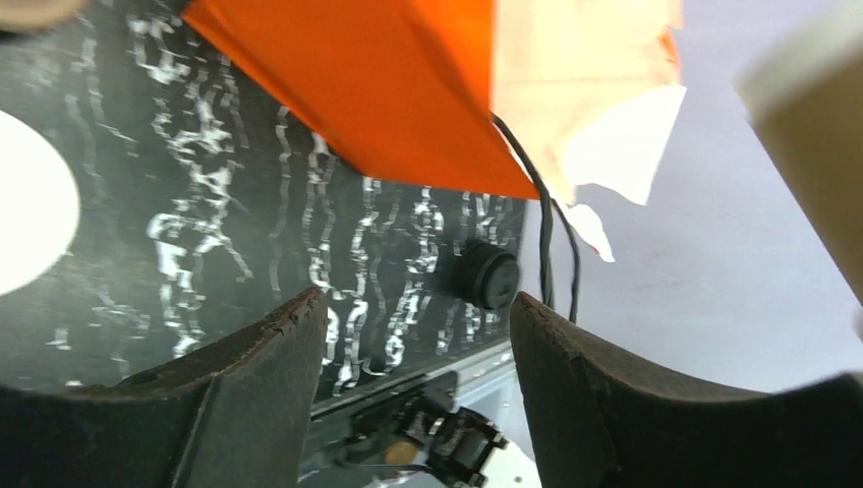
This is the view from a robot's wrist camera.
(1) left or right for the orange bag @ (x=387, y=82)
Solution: left
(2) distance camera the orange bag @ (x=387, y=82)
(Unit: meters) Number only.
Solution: 0.251
